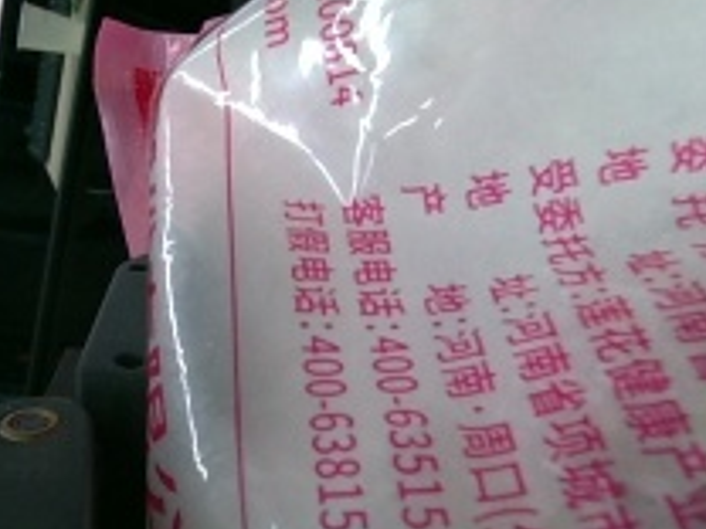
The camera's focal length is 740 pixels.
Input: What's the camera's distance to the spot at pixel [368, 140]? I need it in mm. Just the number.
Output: 94
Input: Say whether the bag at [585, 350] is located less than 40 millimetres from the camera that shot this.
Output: no
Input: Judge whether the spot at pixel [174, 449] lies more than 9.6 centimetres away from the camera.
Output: no
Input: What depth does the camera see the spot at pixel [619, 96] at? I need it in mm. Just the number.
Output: 94
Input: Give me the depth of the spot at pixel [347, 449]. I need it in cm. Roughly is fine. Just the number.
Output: 8
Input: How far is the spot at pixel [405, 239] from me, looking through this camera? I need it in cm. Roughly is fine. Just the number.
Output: 9
